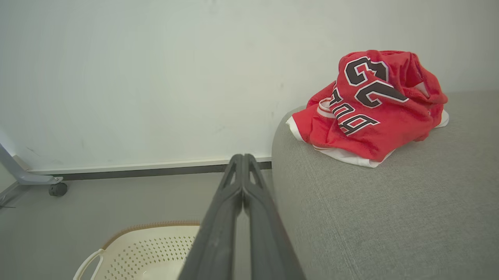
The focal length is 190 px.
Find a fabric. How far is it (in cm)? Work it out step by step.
Pixel: (376, 111)
Edge pixels: (339, 62), (391, 152)
Apparent size = √((391 − 339)² + (152 − 62)²) = 104 px
Real size ≈ 16.0 cm
Distance = focal length × real size / apparent size = 190 × 16.0 / 104 = 29.2 cm
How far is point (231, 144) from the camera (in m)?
0.73
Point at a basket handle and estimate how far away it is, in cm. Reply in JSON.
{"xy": [98, 253], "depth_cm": 40.2}
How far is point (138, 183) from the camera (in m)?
0.79
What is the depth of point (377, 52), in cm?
28.1
